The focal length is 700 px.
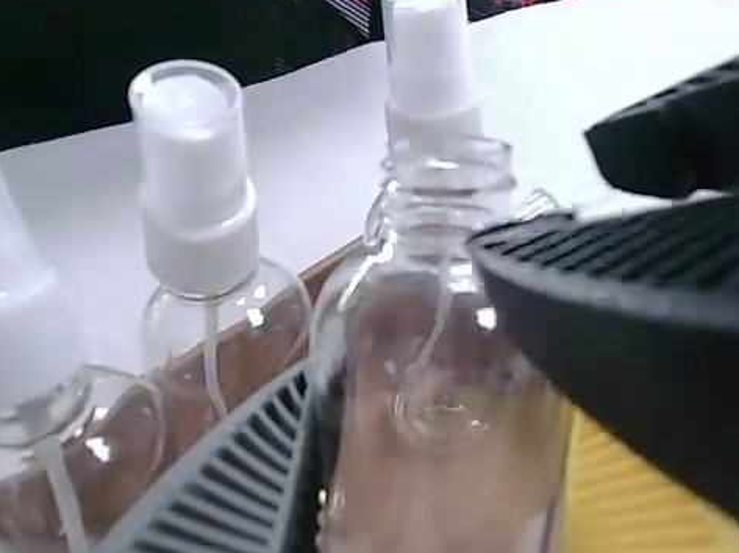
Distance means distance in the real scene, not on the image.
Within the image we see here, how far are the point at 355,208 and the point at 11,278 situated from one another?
0.867 feet

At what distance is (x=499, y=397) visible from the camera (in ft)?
0.348

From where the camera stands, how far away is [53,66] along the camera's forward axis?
1.494 feet

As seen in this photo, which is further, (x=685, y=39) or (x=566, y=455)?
(x=685, y=39)

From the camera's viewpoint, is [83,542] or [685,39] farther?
[685,39]

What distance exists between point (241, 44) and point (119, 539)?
0.454 m

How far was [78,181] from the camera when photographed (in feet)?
1.417

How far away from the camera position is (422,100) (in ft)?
0.495

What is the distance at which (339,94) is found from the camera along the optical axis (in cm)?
49.3

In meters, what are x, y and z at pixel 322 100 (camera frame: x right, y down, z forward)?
(-0.032, -0.122, 0.489)

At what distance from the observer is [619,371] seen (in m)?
0.061

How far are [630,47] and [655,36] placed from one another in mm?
31

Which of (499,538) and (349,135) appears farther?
(349,135)

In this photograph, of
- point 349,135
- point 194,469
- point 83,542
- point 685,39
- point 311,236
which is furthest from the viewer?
point 685,39

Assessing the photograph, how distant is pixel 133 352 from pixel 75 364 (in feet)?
0.596

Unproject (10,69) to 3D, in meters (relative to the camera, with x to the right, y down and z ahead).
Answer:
(-0.219, -0.127, 0.448)

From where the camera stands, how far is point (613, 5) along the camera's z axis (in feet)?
1.952

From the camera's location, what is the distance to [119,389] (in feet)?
0.497

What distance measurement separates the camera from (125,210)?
0.401 meters

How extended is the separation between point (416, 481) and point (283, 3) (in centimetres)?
44.7

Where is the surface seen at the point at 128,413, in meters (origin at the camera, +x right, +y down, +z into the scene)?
(-0.049, 0.028, 0.151)

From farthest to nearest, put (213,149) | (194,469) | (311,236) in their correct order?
(311,236), (213,149), (194,469)

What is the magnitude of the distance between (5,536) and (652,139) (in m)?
0.141
